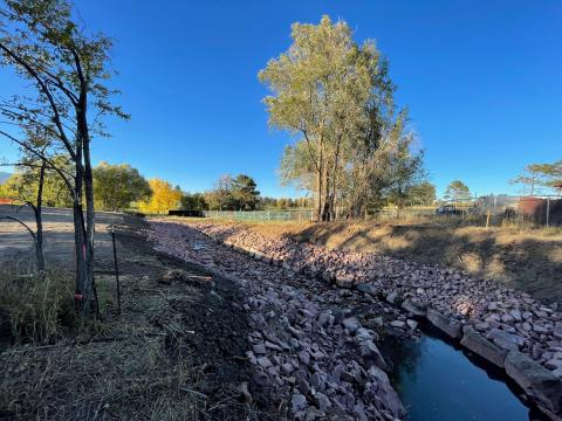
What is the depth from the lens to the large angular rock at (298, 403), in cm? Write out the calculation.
Edge pixels: (295, 393), (295, 414)
Actual size across the view ~ 23.0 cm
Apparent size = 414 - 393 = 21 px
Focal length ~ 300 px
Depth = focal length * actual size / apparent size = 300 * 23.0 / 21 = 328.6 cm
